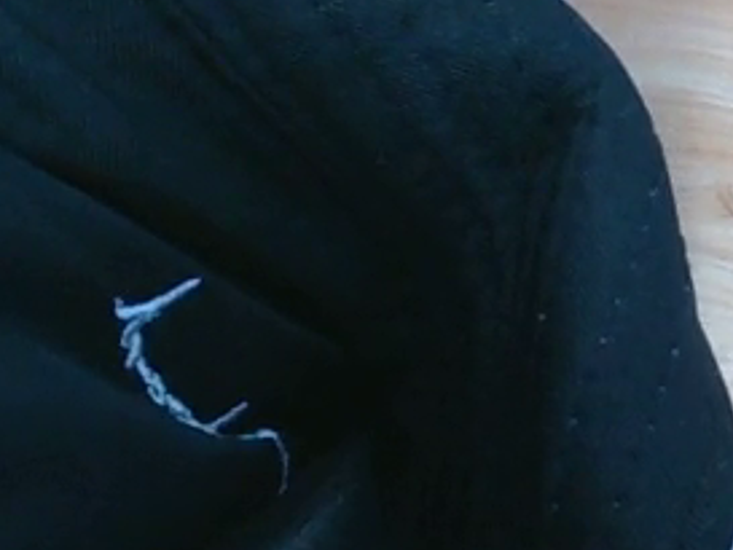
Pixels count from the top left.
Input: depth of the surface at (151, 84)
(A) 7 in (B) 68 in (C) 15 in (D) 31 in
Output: A
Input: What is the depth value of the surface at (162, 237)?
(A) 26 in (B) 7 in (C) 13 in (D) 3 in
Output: B
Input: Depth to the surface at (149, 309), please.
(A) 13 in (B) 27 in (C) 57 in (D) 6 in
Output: D
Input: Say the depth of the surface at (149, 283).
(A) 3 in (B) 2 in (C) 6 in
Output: C
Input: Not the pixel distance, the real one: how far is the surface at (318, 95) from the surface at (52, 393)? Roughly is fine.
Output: 2 in
